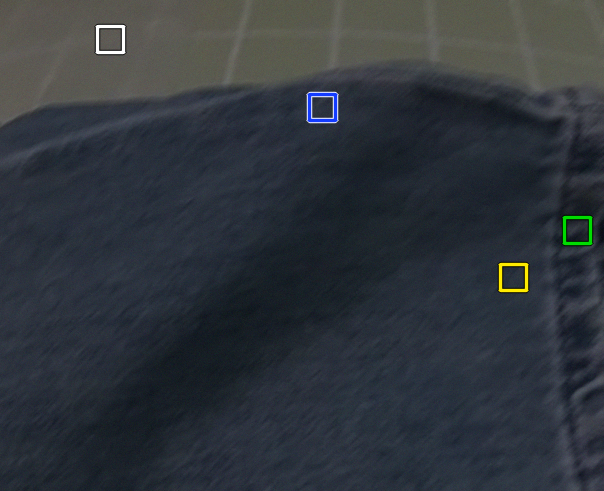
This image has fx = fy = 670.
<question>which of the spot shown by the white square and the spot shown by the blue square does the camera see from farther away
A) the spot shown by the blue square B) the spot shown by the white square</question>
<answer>B</answer>
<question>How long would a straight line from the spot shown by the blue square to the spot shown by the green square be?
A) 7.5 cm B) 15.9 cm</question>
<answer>A</answer>
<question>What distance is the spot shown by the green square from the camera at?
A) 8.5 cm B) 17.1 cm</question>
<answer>B</answer>
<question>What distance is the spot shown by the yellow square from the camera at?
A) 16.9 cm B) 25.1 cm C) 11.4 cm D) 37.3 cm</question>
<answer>A</answer>
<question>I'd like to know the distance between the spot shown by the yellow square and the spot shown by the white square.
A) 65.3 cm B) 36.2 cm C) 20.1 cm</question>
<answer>C</answer>
